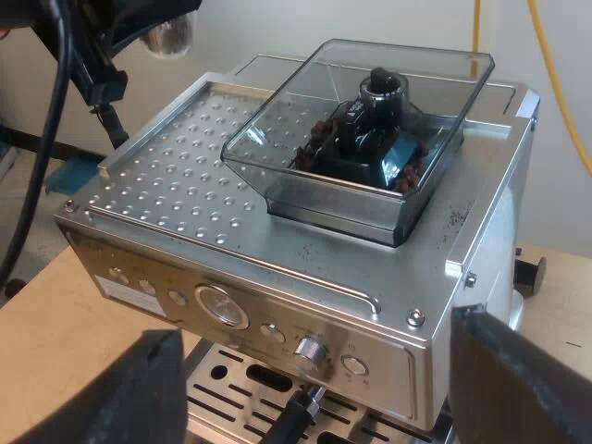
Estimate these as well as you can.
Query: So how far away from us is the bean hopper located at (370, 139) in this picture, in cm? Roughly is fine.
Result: 38 centimetres
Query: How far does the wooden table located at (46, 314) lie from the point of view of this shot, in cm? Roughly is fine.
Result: 82 centimetres
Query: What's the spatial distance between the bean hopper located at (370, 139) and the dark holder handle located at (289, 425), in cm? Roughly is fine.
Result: 24 centimetres
